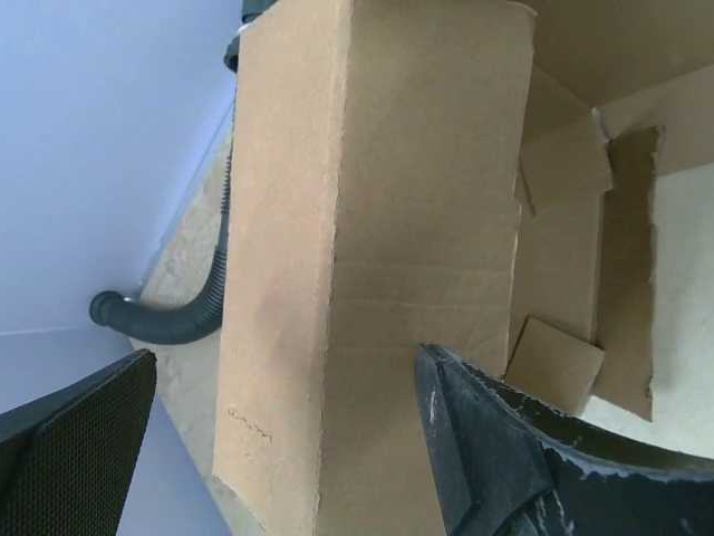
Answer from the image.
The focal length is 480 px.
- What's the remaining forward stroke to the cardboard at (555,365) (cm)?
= 9.8
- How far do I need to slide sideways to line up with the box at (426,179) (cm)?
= right: 4.1
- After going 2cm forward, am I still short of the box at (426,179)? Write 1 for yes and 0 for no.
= 1
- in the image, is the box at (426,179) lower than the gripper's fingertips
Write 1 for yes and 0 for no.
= 0
